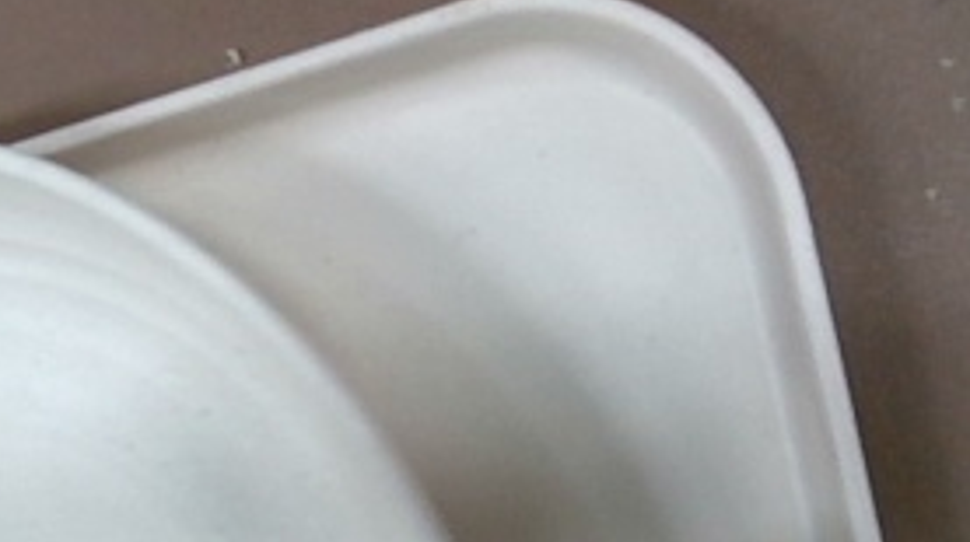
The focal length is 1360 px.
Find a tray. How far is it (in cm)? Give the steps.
Pixel: (523, 211)
Endpoints: (453, 539), (807, 221)
Apparent size = sqrt((807 - 453)**2 + (539 - 221)**2) = 476 px
Real size ~ 6.1 cm
Depth = focal length * real size / apparent size = 1360 * 6.1 / 476 = 17.4 cm
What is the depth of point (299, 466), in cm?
17.7
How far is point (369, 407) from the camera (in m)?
0.179
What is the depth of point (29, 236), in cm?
18.3
